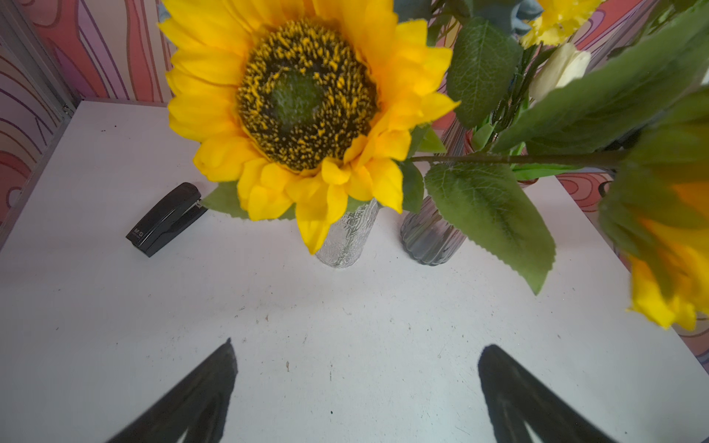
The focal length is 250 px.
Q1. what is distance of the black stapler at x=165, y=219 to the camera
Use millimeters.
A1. The depth is 334 millimeters.

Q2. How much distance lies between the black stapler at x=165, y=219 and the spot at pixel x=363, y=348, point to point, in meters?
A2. Estimated: 0.316 meters.

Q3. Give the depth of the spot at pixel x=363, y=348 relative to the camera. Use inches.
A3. I'd say 13.6 inches.

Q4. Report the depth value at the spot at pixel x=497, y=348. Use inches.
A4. Close to 3.5 inches.

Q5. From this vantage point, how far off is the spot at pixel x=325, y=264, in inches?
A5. Somewhere near 15.6 inches.

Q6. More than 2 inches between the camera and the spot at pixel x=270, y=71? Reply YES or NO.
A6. YES

